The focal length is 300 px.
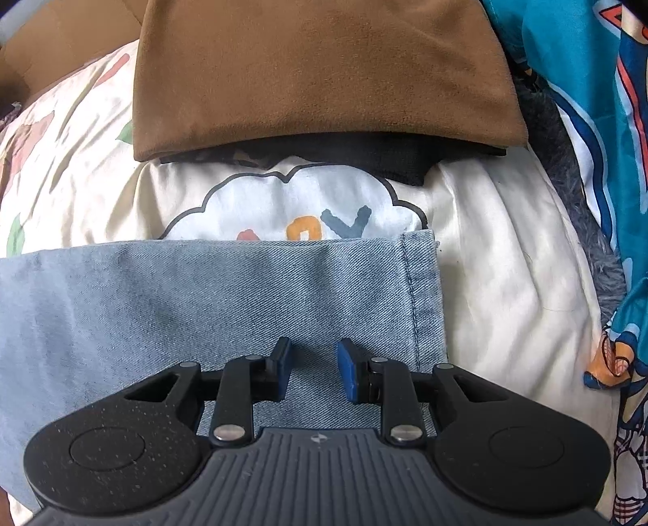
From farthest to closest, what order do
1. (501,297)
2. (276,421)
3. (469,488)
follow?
(501,297) → (276,421) → (469,488)

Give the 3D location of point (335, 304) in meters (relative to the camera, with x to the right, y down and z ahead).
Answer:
(0.004, 0.015, 0.153)

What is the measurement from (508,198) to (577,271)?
0.076m

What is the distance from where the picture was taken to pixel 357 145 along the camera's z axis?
16.7 cm

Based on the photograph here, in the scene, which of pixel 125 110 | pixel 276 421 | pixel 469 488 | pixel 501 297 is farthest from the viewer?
pixel 125 110

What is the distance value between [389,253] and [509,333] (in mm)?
84

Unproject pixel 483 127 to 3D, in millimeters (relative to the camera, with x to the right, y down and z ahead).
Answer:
(93, -89, 145)

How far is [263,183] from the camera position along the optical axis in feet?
0.598

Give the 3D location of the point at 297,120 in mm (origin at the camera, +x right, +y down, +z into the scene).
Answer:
(-16, -86, 150)

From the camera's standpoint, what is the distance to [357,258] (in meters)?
0.155

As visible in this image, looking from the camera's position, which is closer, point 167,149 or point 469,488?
point 469,488

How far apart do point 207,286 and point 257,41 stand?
0.148m

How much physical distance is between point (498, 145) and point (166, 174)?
0.231 m

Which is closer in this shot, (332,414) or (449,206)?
(332,414)

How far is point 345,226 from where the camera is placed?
17.4 centimetres

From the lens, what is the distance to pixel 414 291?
0.490 ft

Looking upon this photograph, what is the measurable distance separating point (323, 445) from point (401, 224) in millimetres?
142

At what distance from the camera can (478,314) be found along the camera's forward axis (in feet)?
0.511

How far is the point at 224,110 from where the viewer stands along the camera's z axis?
5.89 inches

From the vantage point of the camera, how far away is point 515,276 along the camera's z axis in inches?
6.16

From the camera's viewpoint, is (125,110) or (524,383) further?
(125,110)

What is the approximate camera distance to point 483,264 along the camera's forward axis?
16.4 centimetres

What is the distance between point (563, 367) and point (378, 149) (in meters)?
0.174
